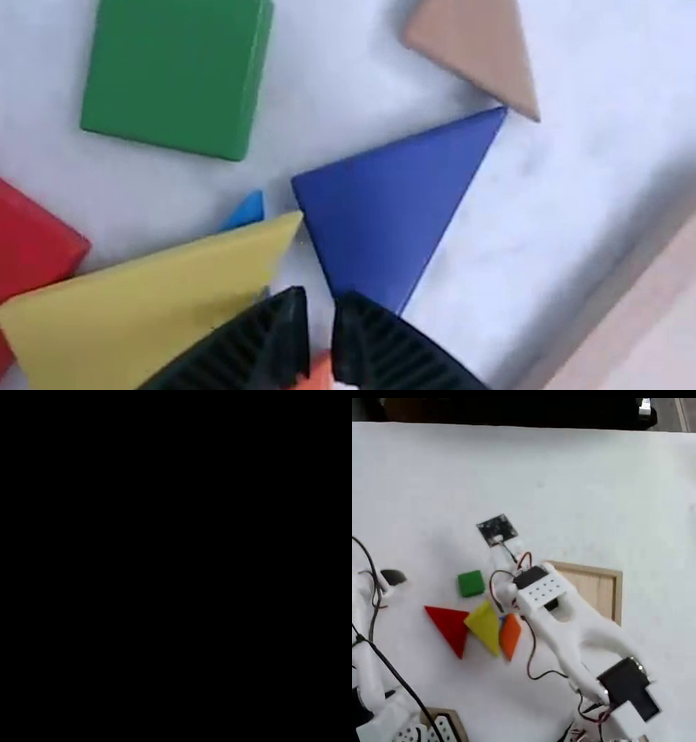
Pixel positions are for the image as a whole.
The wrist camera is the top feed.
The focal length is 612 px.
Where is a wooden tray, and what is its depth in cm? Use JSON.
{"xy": [677, 358], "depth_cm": 13.5}
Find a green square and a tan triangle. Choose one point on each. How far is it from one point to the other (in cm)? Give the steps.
Green square: pixel (176, 60), depth ≈ 12.4 cm
Tan triangle: pixel (476, 17), depth ≈ 12.1 cm
Gap in the image plane ≈ 6.0 cm
Depth gap = 12.4 − 12.1 = 0.3 cm
Straight-line distance = √(gap in the image plane² + depth gap²) = √(6.0² + 0.3²) = 6.0 cm
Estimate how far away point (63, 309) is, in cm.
12.4
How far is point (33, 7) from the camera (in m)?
0.130
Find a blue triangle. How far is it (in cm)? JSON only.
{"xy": [391, 206], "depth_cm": 12.7}
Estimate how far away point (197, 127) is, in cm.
12.6
